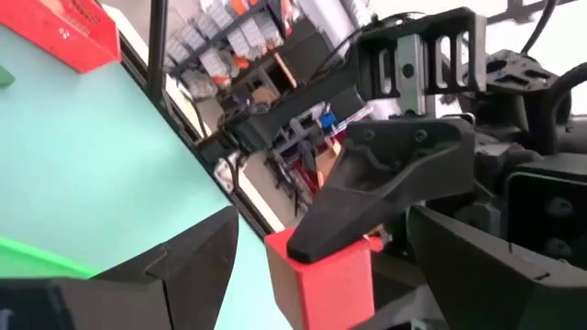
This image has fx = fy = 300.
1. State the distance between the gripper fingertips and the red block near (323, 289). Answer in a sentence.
The gap between the jaw tips and the red block near (323, 289) is about 2.6 cm.
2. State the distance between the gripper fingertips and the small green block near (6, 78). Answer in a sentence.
The gap between the jaw tips and the small green block near (6, 78) is about 35.1 cm.
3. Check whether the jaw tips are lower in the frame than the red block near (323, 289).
No.
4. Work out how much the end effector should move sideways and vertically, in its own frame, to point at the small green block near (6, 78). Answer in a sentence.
To line the gripper up with the small green block near (6, 78) in its own frame, it should move 28.8 cm to the left and 3.6 cm up.
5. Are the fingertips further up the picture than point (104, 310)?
Yes.
